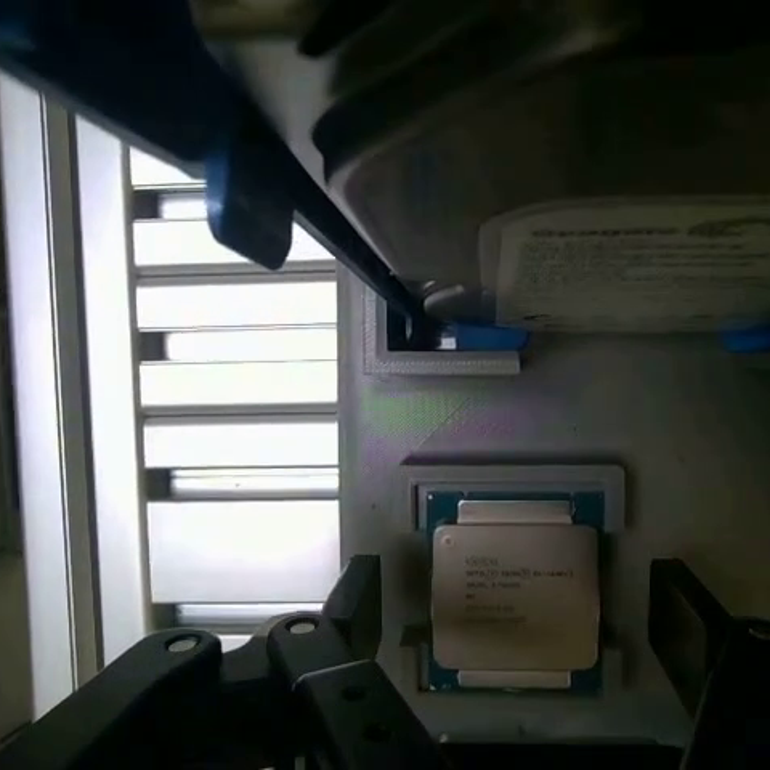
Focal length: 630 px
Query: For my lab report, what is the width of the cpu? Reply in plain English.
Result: About 4.2 centimetres, judging by the image.
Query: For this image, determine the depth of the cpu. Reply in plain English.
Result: Somewhere near 15.8 centimetres.
